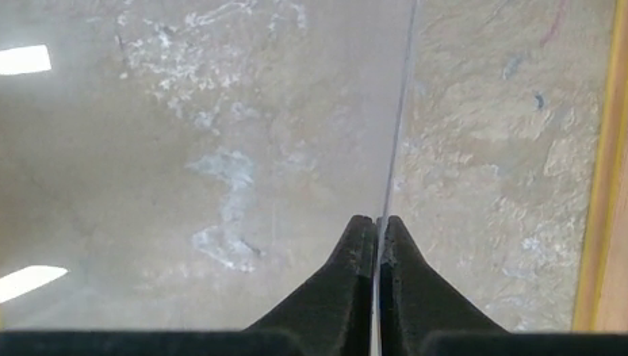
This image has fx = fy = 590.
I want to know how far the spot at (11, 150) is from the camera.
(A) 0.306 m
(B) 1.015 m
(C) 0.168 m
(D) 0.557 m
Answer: A
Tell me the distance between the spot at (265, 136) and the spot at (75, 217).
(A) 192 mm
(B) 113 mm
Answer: B
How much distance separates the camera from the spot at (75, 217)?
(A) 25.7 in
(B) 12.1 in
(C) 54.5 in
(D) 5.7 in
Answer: B
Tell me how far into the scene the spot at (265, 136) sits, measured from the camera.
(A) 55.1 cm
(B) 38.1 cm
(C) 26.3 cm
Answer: C
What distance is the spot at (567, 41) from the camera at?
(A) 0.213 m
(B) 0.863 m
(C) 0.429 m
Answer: A
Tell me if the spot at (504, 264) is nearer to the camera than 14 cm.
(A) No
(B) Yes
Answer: A
